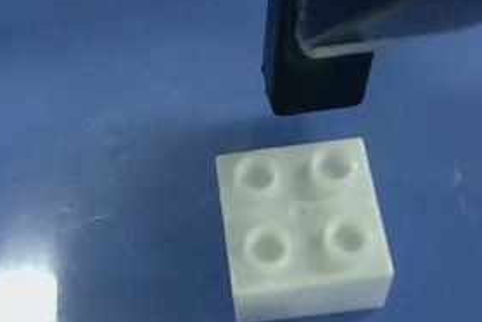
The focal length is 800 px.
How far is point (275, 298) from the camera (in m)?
0.16
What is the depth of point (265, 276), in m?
0.16
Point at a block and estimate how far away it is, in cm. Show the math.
Position in the image: (306, 250)
Endpoints: (295, 145), (316, 313)
Apparent span = sqrt((316 - 295)^2 + (313 - 145)^2) = 169 px
Physical span ≈ 3.5 cm
Depth = focal length * physical span / apparent span = 800 * 3.5 / 169 = 16.6 cm
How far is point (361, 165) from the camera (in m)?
0.17
